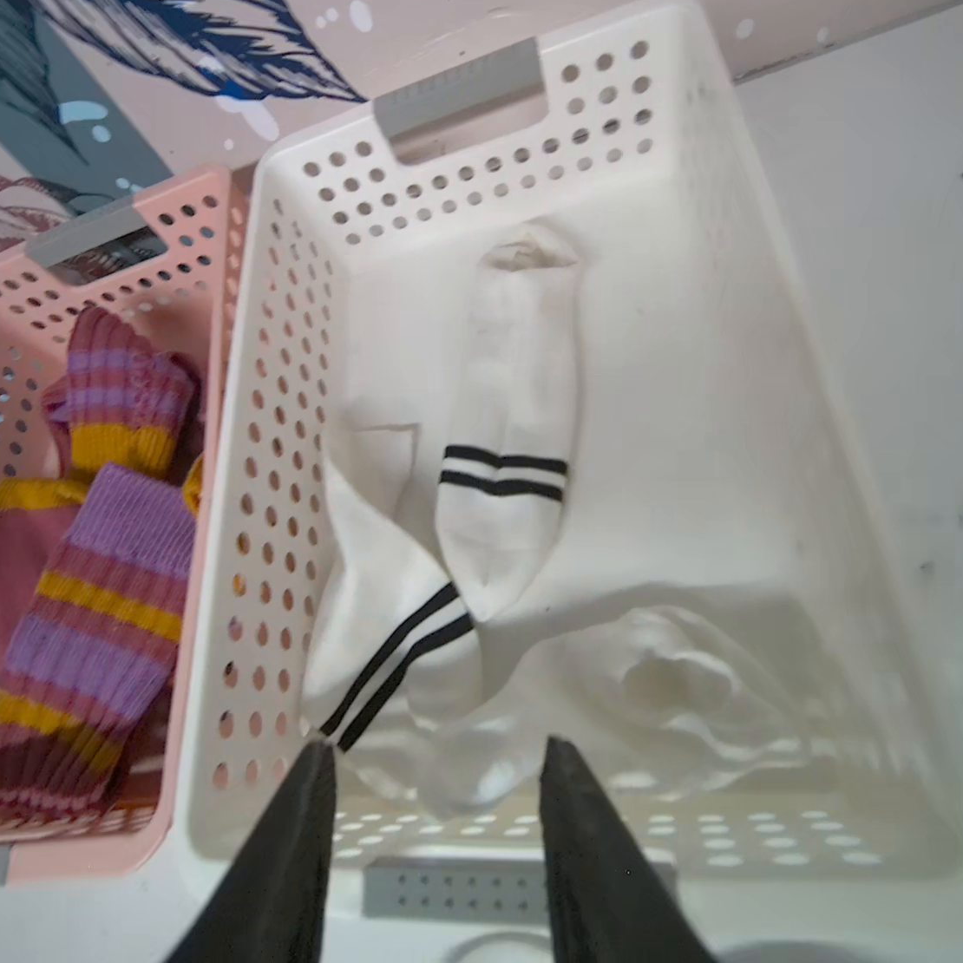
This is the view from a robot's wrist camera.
Project the fingertip-to-white basket at [719, 509] vector onto the approach axis: how long is it? Answer in a sentence.

In the pointing direction, the distance still to close between the jaws and the white basket at [719, 509] is 138 mm.

If the hand keeps moving straight where it points, how far until the fingertips are level with the white sock at [500, 498]? Answer in a sentence.

Along the tool axis, the white sock at [500, 498] sits beyond the tool tip by 150 mm.

The white basket at [719, 509], left or right of the fingertips, and how much? Answer in a sentence.

Laterally, the white basket at [719, 509] lies away from the gripper tips by 115 mm to the right.

Which way should the end effector shift to line up with the white sock at [500, 498], left or right? Answer in a sentence.

To bring the tool in line with the white sock at [500, 498], nudge it right.

